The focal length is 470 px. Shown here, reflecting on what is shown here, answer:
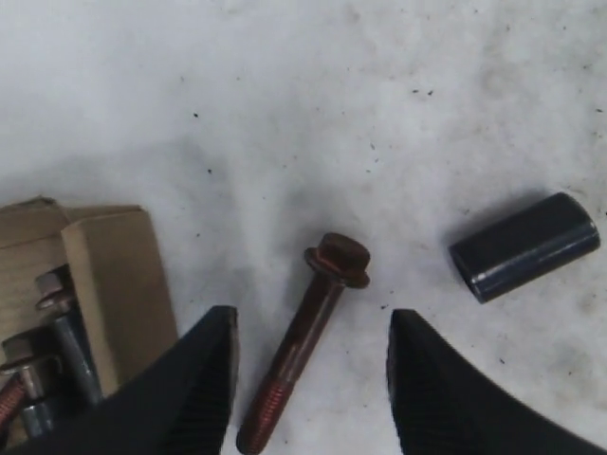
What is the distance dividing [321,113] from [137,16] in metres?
0.07

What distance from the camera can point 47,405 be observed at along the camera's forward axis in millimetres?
142

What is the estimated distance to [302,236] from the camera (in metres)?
0.14

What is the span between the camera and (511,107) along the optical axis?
0.441 feet

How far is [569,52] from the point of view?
0.432 ft

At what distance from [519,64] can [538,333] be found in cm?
7.8

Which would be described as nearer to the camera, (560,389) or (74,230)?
(74,230)

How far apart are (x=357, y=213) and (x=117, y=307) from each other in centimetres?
7.1

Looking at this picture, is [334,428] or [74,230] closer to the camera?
[74,230]

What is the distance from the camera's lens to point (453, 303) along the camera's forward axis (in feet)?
0.46

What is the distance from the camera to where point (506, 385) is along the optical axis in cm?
14.2

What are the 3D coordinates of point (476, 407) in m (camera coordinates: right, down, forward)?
(0.027, 0.032, 0.074)

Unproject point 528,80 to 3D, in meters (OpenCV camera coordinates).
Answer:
(0.063, -0.036, 0.133)

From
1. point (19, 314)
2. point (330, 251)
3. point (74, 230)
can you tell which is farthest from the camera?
point (19, 314)

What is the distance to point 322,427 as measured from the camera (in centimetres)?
15.0

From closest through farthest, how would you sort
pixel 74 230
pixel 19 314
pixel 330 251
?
pixel 74 230, pixel 330 251, pixel 19 314

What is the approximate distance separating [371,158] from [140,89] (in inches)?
2.95

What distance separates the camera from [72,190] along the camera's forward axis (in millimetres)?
153

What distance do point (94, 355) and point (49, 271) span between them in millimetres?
41

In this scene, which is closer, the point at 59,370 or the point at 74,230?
the point at 74,230

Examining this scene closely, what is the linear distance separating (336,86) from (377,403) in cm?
9.8

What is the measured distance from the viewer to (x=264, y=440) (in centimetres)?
14.6

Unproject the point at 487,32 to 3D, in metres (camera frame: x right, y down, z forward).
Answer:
(0.052, -0.049, 0.134)
